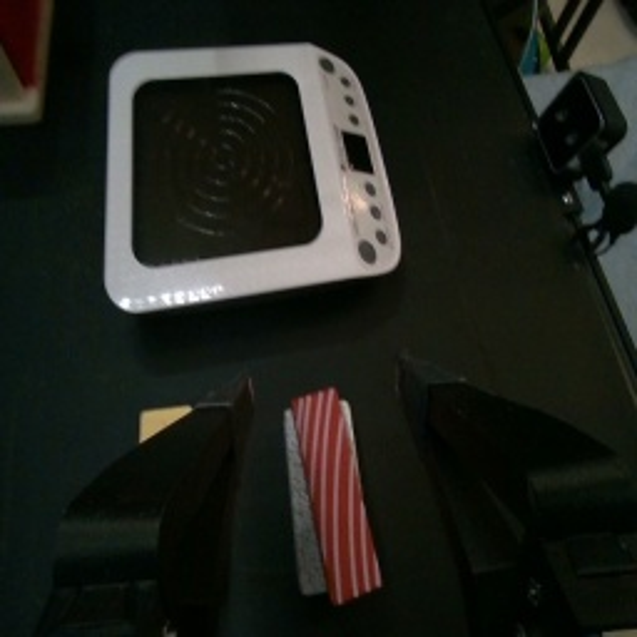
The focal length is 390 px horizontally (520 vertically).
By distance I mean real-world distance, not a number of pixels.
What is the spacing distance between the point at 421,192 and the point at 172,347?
19.2 cm

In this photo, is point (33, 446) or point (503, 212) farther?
point (503, 212)

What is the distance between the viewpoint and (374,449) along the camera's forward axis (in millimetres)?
226

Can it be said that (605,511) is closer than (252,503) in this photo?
Yes

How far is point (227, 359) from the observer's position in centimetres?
23.5

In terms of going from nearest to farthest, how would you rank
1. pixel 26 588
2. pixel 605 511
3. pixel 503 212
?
pixel 605 511, pixel 26 588, pixel 503 212

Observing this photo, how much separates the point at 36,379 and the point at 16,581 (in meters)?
0.078

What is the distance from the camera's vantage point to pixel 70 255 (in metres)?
0.245

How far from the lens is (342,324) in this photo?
9.81 inches

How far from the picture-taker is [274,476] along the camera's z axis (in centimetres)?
21.6

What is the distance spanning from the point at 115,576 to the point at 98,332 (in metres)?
0.191

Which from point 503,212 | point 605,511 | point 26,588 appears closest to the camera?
point 605,511

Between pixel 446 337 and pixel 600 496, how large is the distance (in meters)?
0.188

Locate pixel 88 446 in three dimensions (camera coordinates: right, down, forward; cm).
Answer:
(-12.6, 5.1, 21.1)

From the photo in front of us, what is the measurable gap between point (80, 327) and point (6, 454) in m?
0.062

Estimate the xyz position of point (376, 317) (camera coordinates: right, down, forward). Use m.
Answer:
(0.037, -0.002, 0.254)

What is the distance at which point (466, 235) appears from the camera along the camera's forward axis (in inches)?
11.11

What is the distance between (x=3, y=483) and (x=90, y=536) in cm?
18.5

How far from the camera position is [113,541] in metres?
0.069

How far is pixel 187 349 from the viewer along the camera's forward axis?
9.24 inches

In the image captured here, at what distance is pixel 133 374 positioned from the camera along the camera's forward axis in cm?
22.6

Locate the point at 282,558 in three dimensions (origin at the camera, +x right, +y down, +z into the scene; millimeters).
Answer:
(-20, 93, 204)
